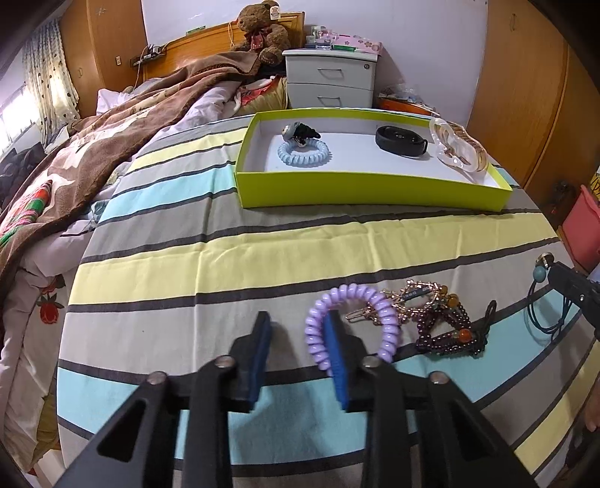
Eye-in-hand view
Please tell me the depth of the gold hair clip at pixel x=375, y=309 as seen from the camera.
Depth: 5.0in.
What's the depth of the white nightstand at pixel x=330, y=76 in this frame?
About 29.6in from the camera.
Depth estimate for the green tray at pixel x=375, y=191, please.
Approximately 6.7in.
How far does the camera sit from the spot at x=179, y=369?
The spot at x=179, y=369 sits about 4.4in away.
